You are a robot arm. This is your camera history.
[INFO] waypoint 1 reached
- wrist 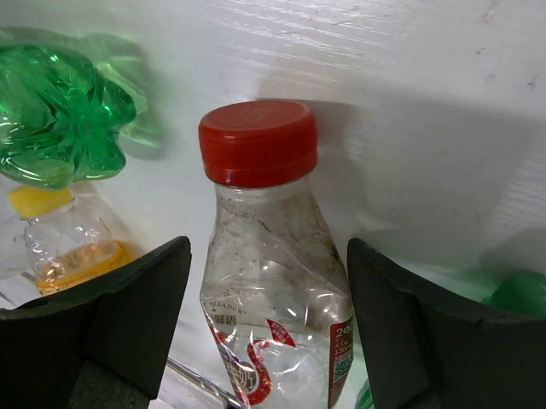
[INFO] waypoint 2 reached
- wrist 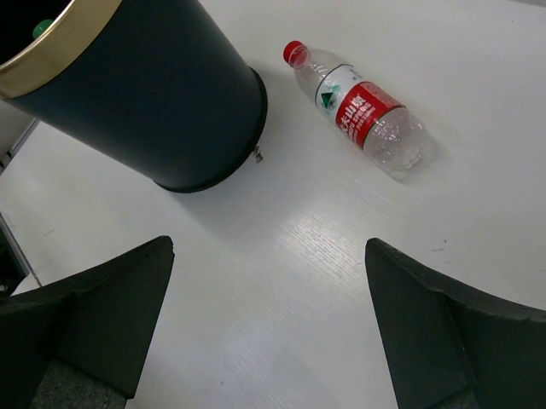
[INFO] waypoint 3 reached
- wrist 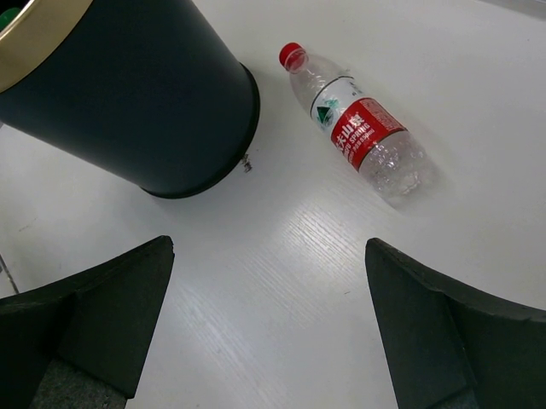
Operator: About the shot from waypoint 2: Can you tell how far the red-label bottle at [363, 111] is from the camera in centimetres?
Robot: 35.1 centimetres
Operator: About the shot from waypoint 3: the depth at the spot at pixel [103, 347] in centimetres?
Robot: 9.4 centimetres
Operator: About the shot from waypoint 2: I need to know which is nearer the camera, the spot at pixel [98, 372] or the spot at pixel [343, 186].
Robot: The spot at pixel [98, 372]
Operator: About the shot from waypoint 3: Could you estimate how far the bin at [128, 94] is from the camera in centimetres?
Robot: 28.9 centimetres
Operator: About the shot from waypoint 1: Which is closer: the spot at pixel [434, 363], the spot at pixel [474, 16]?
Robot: The spot at pixel [434, 363]
